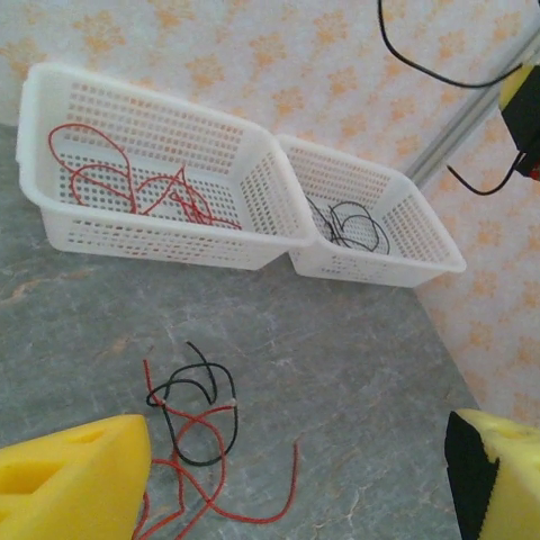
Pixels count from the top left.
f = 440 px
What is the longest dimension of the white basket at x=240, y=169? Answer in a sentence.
At full length, the white basket at x=240, y=169 measures close to 35.6 cm.

